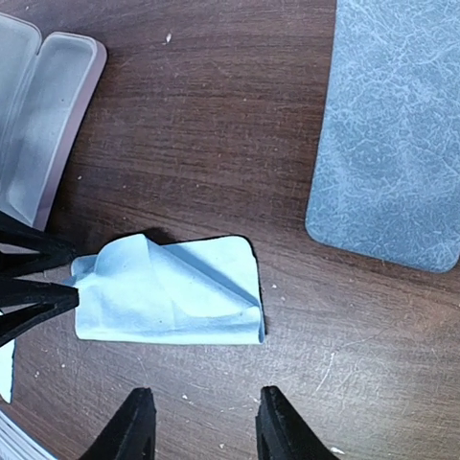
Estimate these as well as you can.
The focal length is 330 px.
<question>gripper has to go right for the cloth at pixel (183,292)? Reply YES or NO.</question>
<answer>NO</answer>
<question>Looking down the gripper's axis, how far ahead of the tips is the cloth at pixel (183,292)? Report lengths in centimeters. Round it. Just the number.</question>
<answer>9</answer>
